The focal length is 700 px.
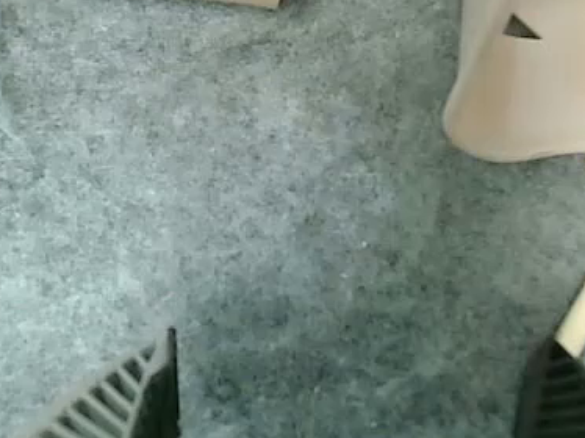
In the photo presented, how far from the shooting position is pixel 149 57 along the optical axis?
15.0cm

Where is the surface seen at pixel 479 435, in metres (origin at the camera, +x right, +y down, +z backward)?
(0.036, 0.042, -0.138)

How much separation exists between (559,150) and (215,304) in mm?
75

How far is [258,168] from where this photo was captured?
146mm

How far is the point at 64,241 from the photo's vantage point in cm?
14.2

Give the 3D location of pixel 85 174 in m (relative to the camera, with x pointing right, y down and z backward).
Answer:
(-0.043, -0.009, -0.145)

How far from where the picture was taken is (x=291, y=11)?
15.3 centimetres

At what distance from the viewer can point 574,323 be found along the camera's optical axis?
0.463 ft

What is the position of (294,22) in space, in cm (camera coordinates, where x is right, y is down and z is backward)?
(0.0, -4.2, -15.3)

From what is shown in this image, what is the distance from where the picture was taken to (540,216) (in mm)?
147

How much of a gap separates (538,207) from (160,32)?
8.7 cm

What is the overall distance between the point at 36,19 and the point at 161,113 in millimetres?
35

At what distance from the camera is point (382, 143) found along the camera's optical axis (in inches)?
5.85

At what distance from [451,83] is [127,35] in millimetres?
70

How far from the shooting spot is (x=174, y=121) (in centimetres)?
14.8

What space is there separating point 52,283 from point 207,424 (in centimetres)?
4.2

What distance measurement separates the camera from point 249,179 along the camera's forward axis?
146mm

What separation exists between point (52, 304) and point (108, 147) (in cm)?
3.4
